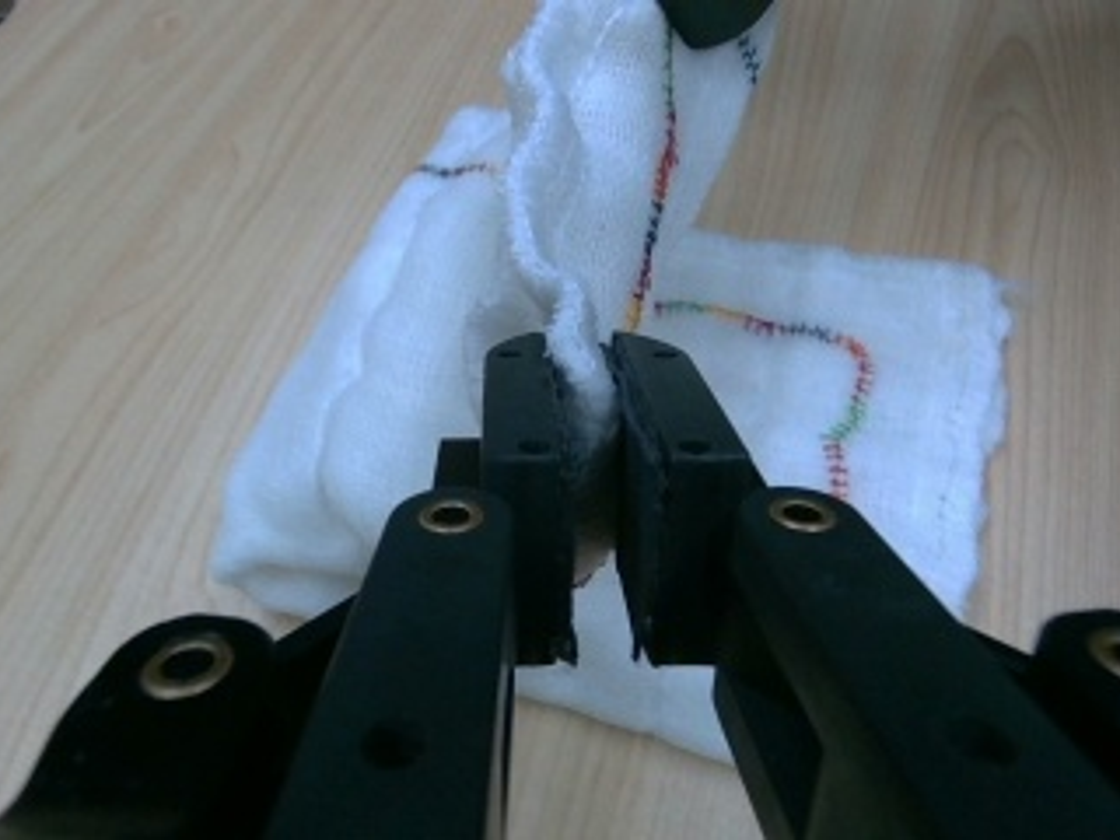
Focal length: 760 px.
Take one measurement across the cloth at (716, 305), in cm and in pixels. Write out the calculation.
Actual size ≈ 17.7 cm
Endpoints: (325, 308), (1001, 304)
Size in pixels = √((1001 − 325)² + (308 − 304)²) = 676 px
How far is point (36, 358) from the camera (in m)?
0.216
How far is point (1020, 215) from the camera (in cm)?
21.3
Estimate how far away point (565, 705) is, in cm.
15.4
